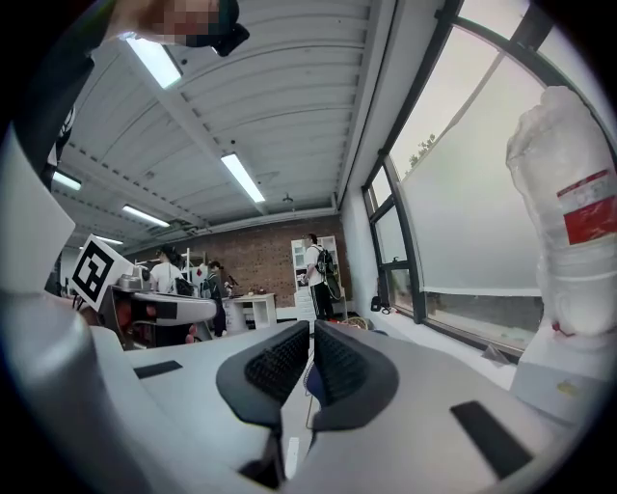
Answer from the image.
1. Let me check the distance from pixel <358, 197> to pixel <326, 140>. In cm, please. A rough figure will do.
124 centimetres
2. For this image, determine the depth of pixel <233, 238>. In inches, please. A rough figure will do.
About 150 inches.
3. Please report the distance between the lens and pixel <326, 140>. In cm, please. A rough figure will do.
That's 189 centimetres.
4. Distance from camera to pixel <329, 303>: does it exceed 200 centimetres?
yes
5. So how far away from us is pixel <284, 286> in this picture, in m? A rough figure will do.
I'd say 3.56 metres.
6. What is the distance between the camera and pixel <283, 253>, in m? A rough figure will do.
3.70 metres, roughly.
